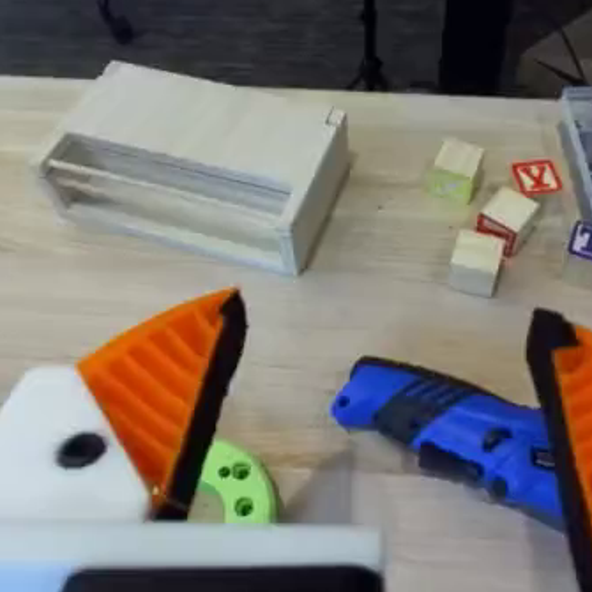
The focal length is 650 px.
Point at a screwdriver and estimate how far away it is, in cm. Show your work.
Pixel: (453, 435)
Edges: (442, 476), (481, 389)
Size in the image = sqrt((481 - 442)^2 + (476 - 389)^2) = 95 px
Real size: about 5.1 cm
Distance = focal length * real size / size in the image = 650 * 5.1 / 95 = 34.9 cm
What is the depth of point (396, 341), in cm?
41.0
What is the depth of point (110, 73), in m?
0.47
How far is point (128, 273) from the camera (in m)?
0.44
